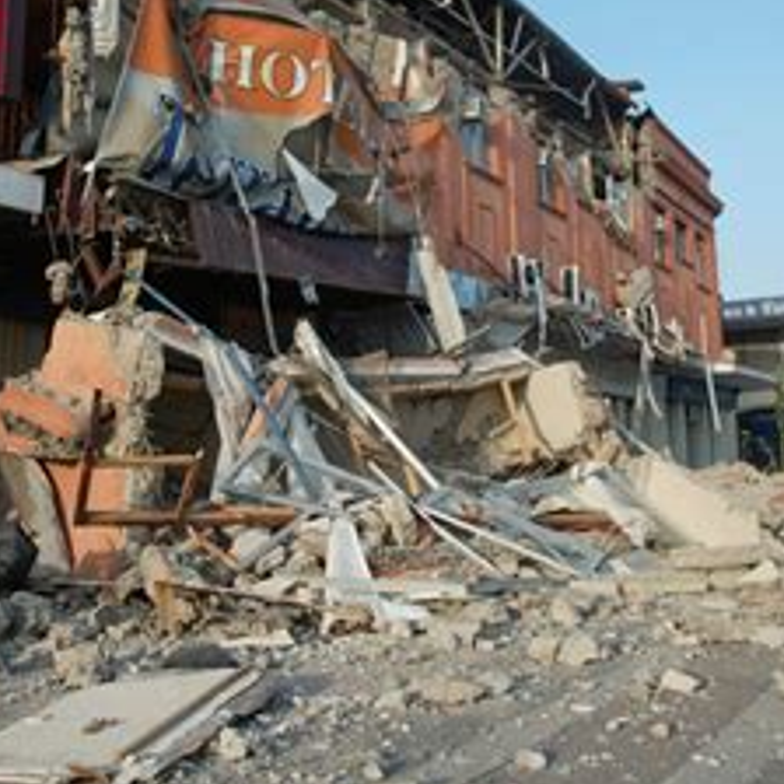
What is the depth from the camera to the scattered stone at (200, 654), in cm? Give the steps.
Edge pixels: (162, 661), (239, 660)
Actual size parallel to the image plane ~ 35.0 cm
Apparent size = sqrt((239 - 162)**2 + (661 - 660)**2) = 77 px
Focal length ~ 1070 px
Distance = focal length * actual size / apparent size = 1070 * 35.0 / 77 = 486.4 cm
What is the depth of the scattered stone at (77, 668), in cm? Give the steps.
Edge pixels: (53, 665), (107, 665)
Actual size parallel to the image plane ~ 24.4 cm
Apparent size = 107 - 53 = 54 px
Distance = focal length * actual size / apparent size = 1070 * 24.4 / 54 = 483.5 cm
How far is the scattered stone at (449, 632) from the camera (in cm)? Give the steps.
Edge pixels: (425, 631), (479, 633)
Actual size parallel to the image plane ~ 28.5 cm
Apparent size = sqrt((479 - 425)**2 + (633 - 631)**2) = 54 px
Distance = focal length * actual size / apparent size = 1070 * 28.5 / 54 = 564.7 cm
